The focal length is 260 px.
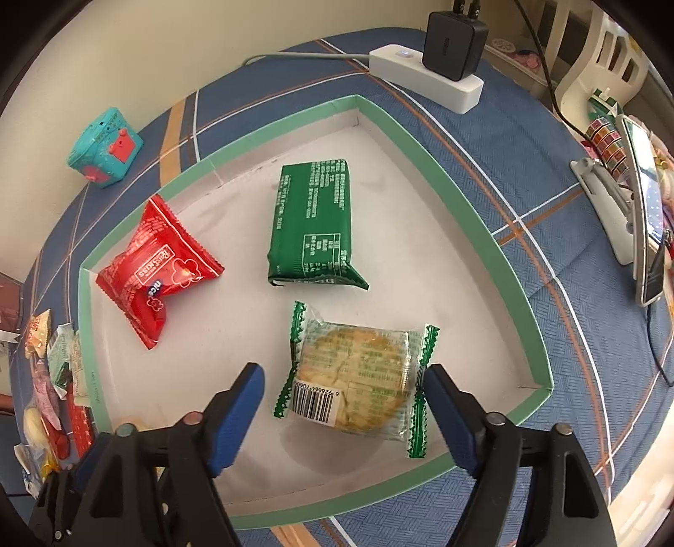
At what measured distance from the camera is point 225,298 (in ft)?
0.494

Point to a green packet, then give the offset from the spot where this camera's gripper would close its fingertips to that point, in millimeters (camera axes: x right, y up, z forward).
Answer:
[314,223], offset (-15, 73, -3)

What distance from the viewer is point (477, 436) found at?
6.1cm

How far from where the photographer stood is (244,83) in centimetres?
21.9

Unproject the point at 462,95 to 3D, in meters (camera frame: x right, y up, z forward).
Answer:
(0.106, 0.176, 0.157)

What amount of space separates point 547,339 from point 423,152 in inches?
5.47

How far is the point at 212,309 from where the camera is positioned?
0.491ft

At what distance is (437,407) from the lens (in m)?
0.089

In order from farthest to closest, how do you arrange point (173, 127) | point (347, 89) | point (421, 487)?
point (173, 127) > point (347, 89) > point (421, 487)

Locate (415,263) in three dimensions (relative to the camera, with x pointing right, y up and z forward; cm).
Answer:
(4.2, 1.9, 14.3)

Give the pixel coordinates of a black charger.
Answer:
[438,67]

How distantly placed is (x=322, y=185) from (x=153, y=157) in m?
0.238

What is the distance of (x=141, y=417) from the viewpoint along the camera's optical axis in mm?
137

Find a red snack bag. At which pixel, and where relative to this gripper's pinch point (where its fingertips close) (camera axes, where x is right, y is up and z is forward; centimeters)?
[156,269], offset (-10.9, 5.2, -0.6)

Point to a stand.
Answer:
(609, 214)

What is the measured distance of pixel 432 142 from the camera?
166 mm

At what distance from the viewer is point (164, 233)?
0.423 feet

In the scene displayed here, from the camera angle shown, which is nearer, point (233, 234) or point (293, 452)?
point (293, 452)

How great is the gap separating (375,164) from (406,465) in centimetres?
18.8

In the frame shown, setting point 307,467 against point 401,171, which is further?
point 401,171

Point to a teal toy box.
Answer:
(105, 147)

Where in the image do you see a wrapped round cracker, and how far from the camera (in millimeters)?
[358,375], 110 millimeters

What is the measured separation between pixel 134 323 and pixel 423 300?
18.4 centimetres
